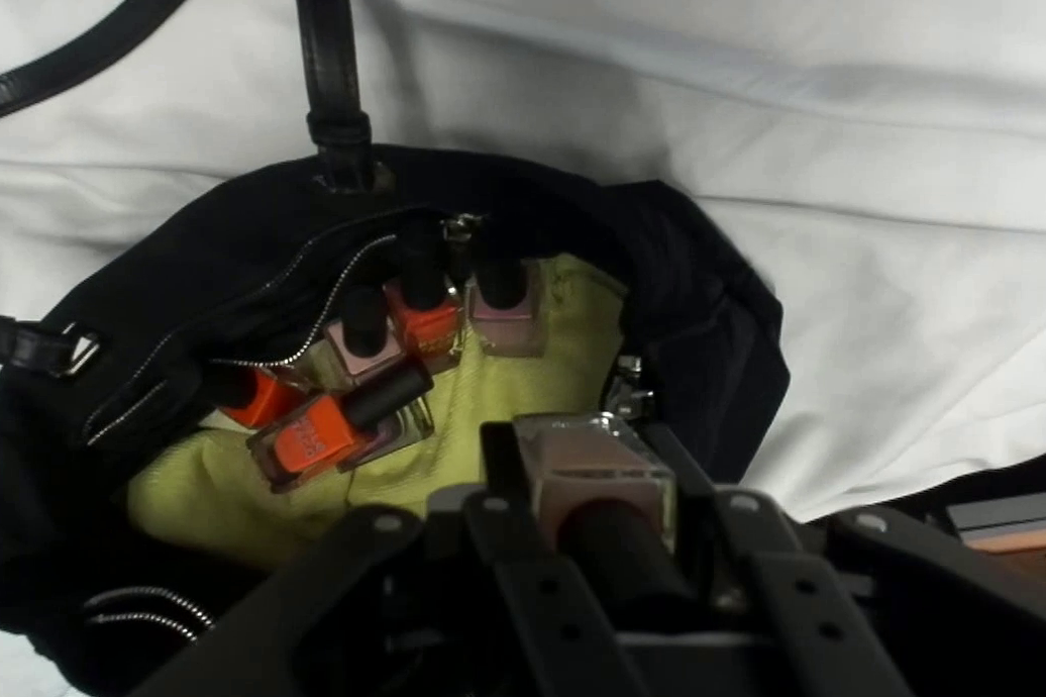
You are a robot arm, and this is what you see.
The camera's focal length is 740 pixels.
After flipping this image so left swaps with right, is the black bag seen at x=212, y=294 on the right or left?
Right
Suppose the picture is rotated 270 degrees counterclockwise. Is the black bag seen at x=212, y=294 then in the bottom or top half?
Top
